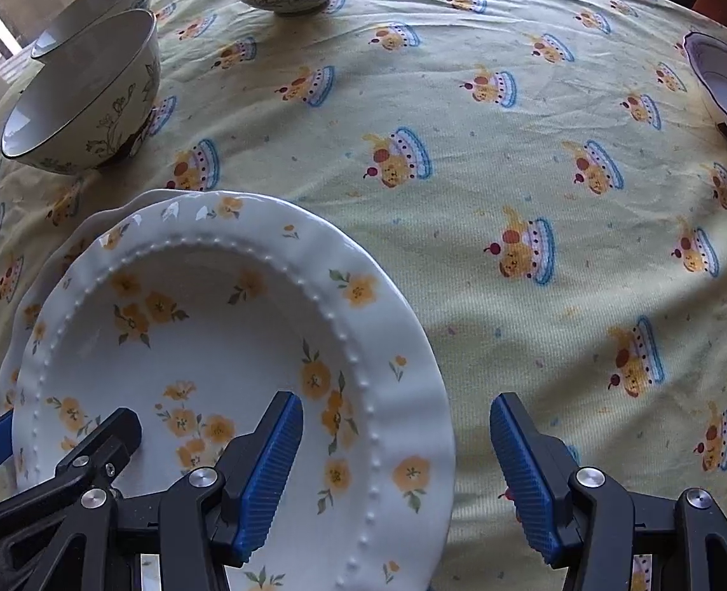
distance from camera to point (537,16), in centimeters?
24.2 cm

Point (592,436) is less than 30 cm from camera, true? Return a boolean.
True

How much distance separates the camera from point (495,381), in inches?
6.4 in

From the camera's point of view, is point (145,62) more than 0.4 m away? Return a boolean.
False

